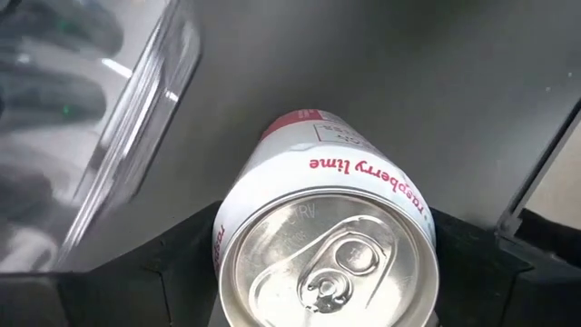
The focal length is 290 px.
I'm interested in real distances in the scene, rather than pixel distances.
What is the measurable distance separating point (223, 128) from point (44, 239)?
14.1 centimetres

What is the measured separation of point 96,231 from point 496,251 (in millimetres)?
225

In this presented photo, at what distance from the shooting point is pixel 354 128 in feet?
0.689

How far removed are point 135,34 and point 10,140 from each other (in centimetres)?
10.2

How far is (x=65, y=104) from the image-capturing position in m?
0.182

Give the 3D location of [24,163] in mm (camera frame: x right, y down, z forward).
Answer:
(-170, -2, 185)

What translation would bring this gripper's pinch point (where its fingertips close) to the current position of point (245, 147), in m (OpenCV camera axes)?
(-0.043, -0.032, 0.092)

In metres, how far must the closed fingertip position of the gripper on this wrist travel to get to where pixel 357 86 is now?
0.126

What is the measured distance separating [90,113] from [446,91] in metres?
0.244

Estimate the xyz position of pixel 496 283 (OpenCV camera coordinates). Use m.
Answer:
(0.045, 0.026, 0.065)

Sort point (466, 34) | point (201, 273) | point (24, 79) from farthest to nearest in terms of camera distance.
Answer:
point (466, 34), point (24, 79), point (201, 273)

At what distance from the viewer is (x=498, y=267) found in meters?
0.064

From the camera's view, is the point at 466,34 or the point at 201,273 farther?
the point at 466,34

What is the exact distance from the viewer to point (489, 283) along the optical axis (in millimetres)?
67

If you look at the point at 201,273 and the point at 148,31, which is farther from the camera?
the point at 148,31

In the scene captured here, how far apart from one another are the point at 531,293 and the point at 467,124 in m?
0.194

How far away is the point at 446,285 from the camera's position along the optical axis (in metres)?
0.082

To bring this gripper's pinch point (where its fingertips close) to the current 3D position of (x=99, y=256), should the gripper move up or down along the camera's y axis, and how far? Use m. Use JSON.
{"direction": "down", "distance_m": 0.043}

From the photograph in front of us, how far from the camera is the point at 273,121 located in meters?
0.201

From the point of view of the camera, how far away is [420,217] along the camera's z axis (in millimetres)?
73

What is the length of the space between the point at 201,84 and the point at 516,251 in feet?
0.594

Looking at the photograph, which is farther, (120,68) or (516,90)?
(516,90)

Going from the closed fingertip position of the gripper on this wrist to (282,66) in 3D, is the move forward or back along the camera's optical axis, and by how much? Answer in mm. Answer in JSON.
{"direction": "forward", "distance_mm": 86}

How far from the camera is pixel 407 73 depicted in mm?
208

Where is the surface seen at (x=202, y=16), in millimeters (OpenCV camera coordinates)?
(-57, -94, 183)

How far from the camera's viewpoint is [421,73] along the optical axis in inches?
8.23

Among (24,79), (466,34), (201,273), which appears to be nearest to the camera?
(201,273)
